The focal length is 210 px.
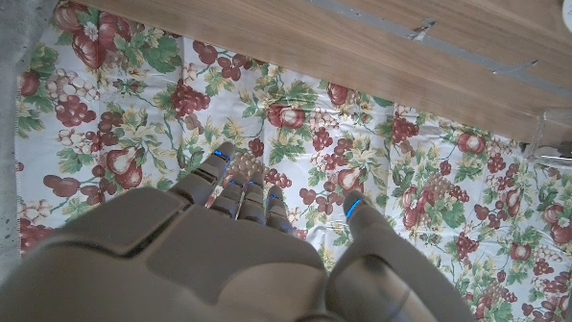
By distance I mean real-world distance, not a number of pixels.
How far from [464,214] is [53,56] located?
1.089 metres

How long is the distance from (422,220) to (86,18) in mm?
946

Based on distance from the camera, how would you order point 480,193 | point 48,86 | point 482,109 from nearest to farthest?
point 48,86 < point 482,109 < point 480,193

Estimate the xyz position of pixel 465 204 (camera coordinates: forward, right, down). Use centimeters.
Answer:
(65.4, 55.2, 12.3)

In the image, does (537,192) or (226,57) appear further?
(537,192)

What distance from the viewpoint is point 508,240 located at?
27.39 inches

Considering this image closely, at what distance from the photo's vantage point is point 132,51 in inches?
18.66

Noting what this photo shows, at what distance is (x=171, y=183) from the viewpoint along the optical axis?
1.604 ft

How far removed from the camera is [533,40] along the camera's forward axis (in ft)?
0.840

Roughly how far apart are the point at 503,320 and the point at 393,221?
56.9cm

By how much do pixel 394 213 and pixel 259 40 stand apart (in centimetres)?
52.4

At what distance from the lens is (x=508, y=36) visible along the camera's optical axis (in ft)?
0.846

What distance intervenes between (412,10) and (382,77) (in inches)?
7.98

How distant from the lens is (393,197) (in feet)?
1.895

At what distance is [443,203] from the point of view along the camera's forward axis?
0.641 metres

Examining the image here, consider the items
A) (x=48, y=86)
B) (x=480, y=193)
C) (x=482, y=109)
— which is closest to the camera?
(x=48, y=86)

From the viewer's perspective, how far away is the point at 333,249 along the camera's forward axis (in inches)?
23.46

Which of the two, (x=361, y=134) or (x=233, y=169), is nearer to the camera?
(x=233, y=169)

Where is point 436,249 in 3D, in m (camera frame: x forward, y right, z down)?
(0.639, 0.453, 0.247)

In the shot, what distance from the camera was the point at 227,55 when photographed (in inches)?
20.12

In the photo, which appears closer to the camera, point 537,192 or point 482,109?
point 482,109

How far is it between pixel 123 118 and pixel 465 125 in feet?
2.965

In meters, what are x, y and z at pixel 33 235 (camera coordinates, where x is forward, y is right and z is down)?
(0.430, -0.519, 0.142)
